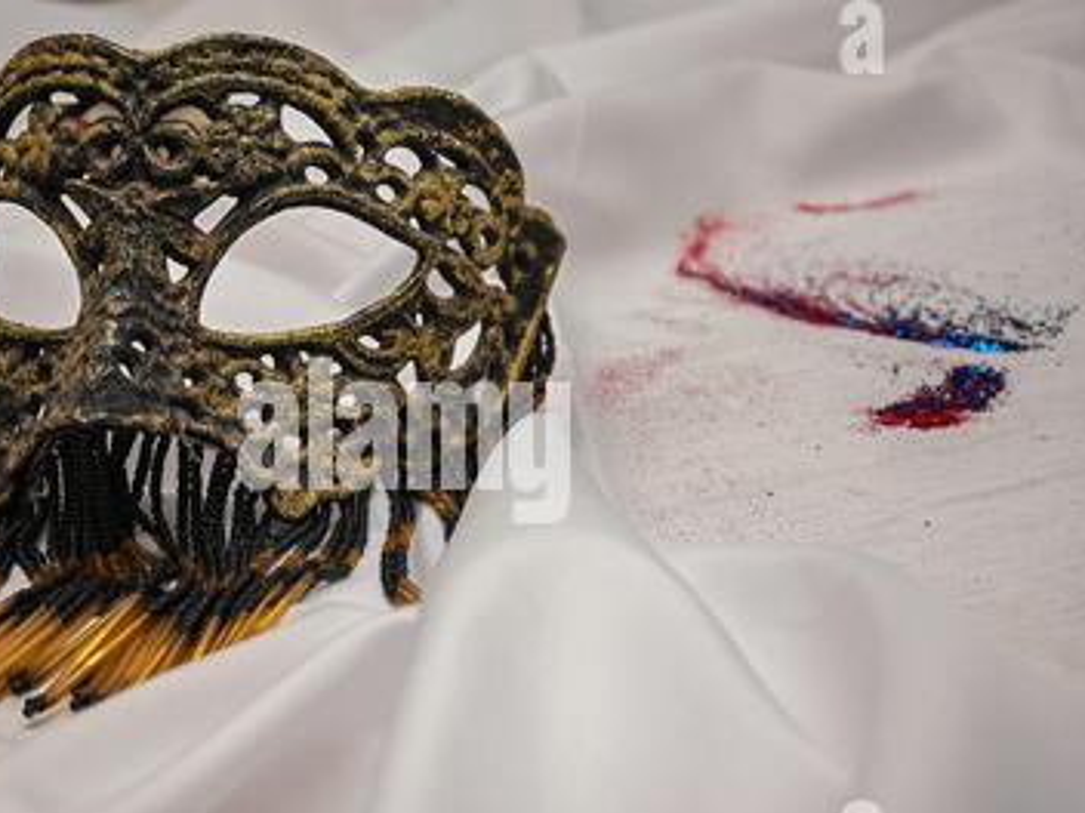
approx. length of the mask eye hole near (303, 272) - 63 millimeters
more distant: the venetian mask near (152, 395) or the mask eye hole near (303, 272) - The mask eye hole
